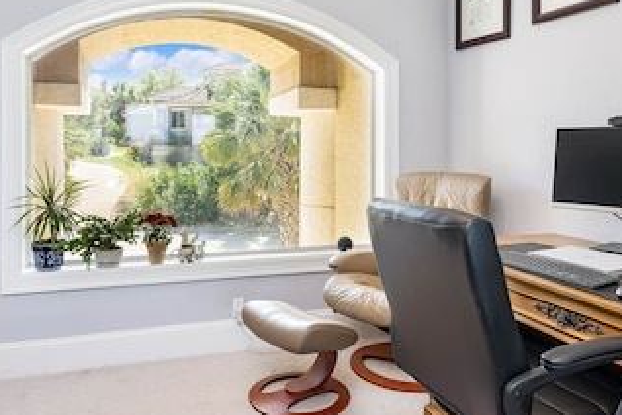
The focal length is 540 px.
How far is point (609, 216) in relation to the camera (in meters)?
2.46

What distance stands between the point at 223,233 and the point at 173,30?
131cm

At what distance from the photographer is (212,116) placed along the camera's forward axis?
11.2 feet

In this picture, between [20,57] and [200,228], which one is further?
[200,228]

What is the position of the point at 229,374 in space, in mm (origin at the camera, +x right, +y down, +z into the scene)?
(-434, 857, 2961)

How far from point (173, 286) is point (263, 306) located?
0.69 meters

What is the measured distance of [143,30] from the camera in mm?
3154

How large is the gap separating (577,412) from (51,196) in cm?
262

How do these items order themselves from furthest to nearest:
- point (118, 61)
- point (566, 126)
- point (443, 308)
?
point (118, 61), point (566, 126), point (443, 308)

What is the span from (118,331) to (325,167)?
166 centimetres

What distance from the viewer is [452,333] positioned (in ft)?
4.87

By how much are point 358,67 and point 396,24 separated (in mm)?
374

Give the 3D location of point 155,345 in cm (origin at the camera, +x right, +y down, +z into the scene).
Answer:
(-88, 75, 313)

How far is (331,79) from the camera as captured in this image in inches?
144

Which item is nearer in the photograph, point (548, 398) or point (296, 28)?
point (548, 398)

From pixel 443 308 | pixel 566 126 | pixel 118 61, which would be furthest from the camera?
pixel 118 61

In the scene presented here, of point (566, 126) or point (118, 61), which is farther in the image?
point (118, 61)

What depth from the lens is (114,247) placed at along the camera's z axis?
120 inches

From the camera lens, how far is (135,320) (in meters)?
3.10

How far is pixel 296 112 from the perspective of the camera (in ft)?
11.9

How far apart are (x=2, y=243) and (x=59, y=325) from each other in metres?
0.53

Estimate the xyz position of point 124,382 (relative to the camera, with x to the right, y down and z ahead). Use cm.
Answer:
(-96, 87, 286)

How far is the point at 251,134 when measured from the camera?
351cm
